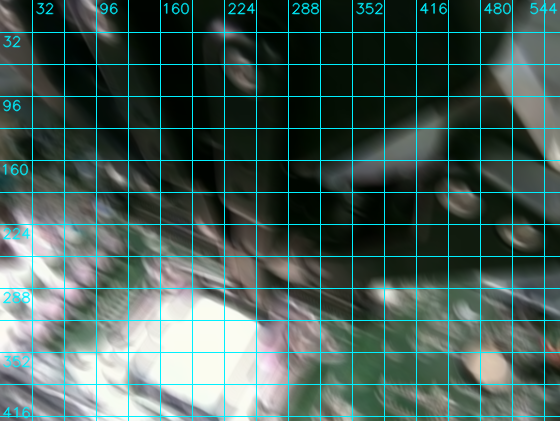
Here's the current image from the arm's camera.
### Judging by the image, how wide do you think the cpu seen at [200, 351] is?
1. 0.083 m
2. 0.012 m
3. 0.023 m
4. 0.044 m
4. 0.044 m

